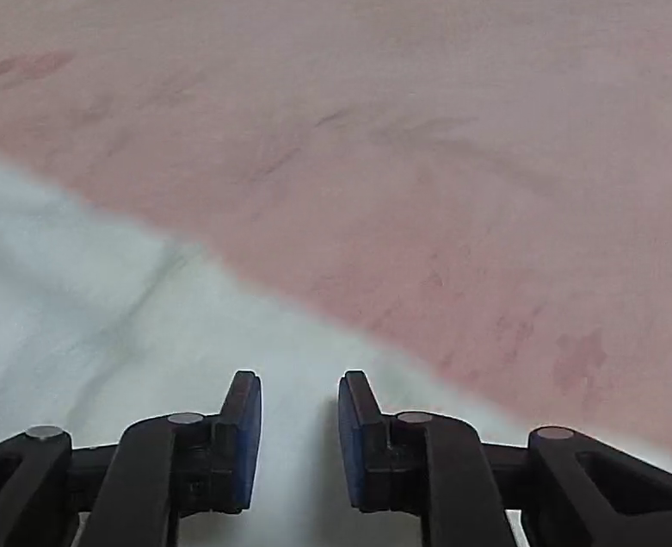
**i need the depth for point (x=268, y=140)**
Close to 25.0 centimetres.

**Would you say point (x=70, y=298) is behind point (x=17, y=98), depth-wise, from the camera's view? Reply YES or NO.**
NO

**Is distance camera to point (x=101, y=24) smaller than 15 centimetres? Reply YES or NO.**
NO

